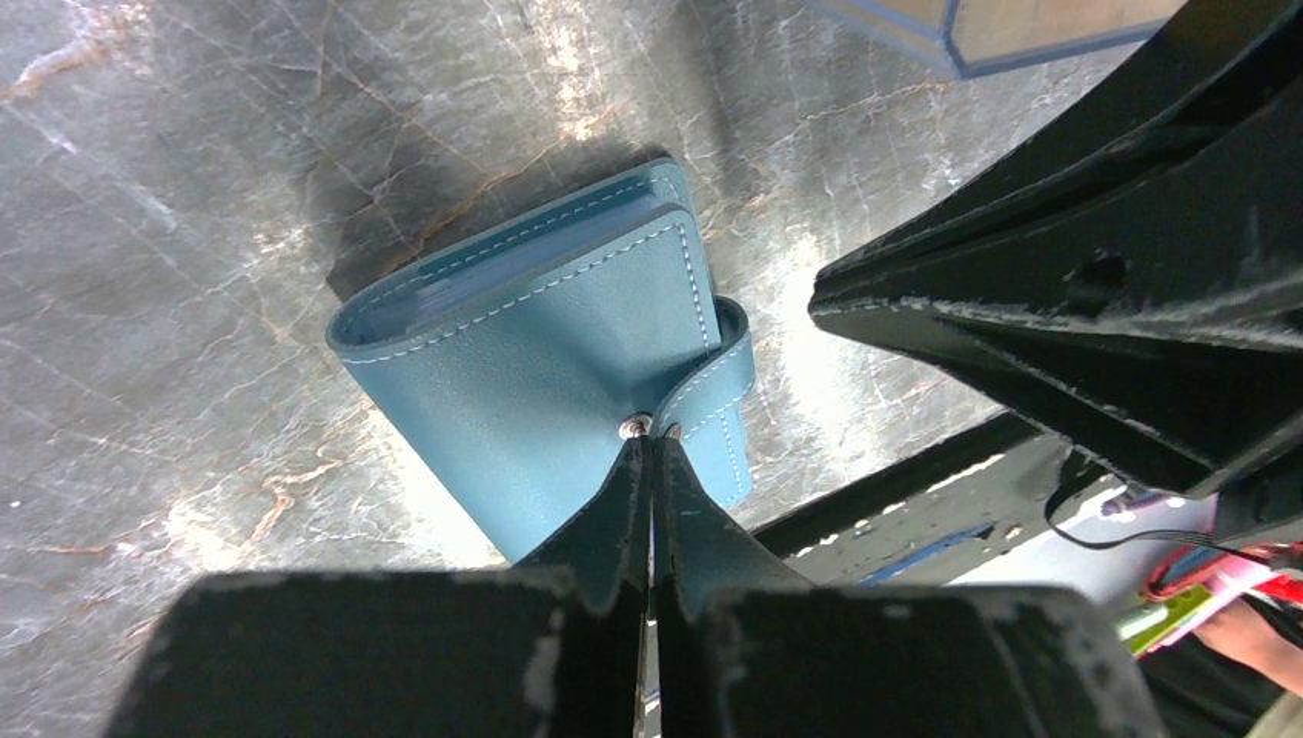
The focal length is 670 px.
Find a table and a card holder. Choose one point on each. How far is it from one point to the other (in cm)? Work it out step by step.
Table: pixel (186, 231), depth ~ 11.3 cm
Card holder: pixel (538, 369), depth ~ 13.3 cm
Difference across the image ~ 6.2 cm
Depth difference = 13.3 - 11.3 = 2.0 cm
Straight-line distance = sqrt(difference across the image**2 + depth difference**2) = sqrt(6.2**2 + 2.0**2) = 6.5 cm
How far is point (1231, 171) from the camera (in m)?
0.06
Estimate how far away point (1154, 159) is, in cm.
8.0
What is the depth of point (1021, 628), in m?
0.03
